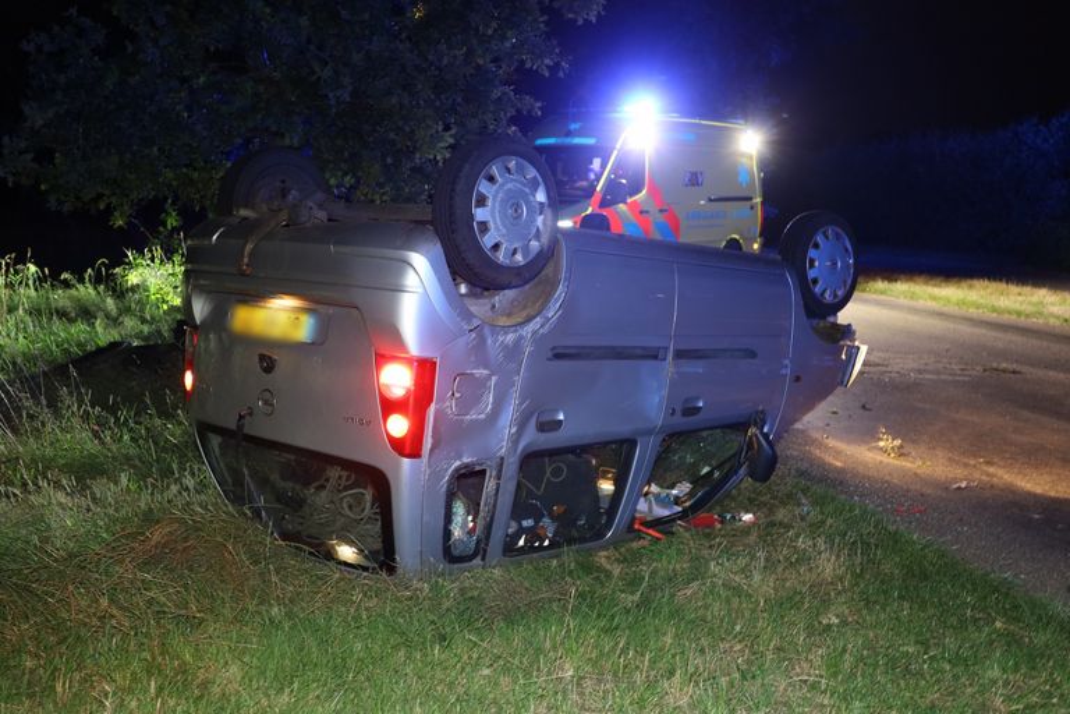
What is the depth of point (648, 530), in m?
5.293
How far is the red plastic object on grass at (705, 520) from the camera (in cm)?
569.5
